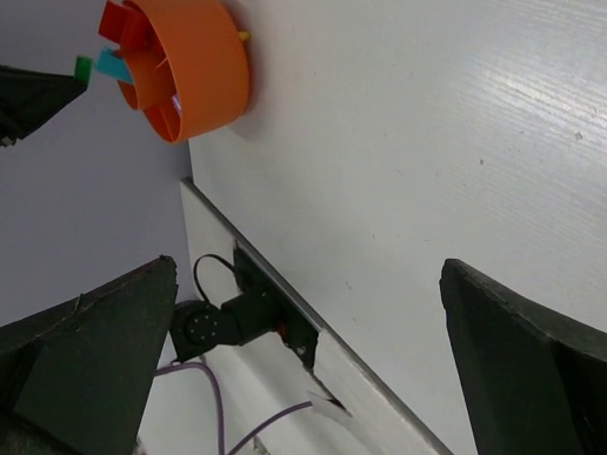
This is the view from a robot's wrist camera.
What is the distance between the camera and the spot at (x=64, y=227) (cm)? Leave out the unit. 73.7
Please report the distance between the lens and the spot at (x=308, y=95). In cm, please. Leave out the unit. 41.6
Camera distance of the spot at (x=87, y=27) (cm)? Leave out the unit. 60.4
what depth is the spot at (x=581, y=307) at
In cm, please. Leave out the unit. 26.3
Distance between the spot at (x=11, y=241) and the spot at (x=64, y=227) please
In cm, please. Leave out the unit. 7.2
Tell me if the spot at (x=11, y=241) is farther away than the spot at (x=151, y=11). Yep.
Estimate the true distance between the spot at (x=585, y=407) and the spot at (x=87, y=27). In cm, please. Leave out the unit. 69.1
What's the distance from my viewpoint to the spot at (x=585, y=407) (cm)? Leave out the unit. 6.5
